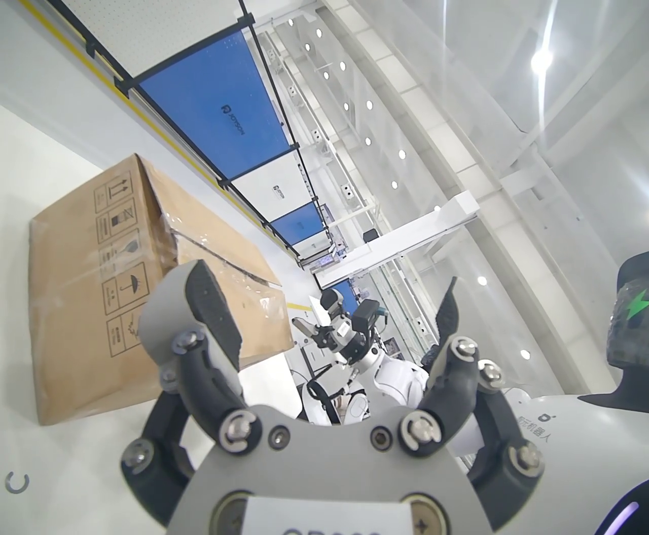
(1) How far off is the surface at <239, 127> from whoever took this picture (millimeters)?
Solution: 2517 mm
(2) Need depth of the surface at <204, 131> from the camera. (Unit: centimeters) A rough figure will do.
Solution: 238 cm
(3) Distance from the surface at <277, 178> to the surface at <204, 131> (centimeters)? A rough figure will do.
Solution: 124 cm
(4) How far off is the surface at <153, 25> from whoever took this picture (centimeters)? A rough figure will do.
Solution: 149 cm
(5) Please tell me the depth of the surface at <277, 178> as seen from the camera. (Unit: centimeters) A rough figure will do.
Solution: 351 cm
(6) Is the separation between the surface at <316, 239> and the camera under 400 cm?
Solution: No
